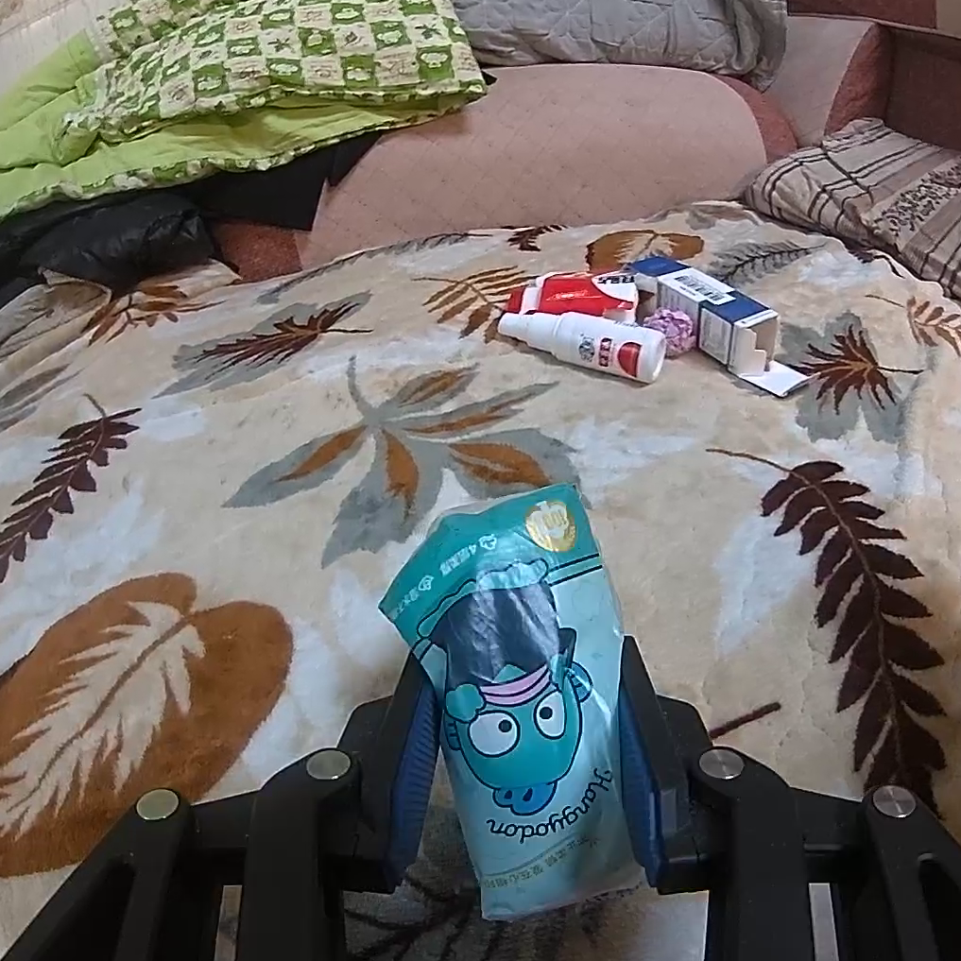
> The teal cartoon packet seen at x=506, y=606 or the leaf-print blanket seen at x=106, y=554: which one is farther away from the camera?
leaf-print blanket
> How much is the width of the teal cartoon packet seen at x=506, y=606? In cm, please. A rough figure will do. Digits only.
3
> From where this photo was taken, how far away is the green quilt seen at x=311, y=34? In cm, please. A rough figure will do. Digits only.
42
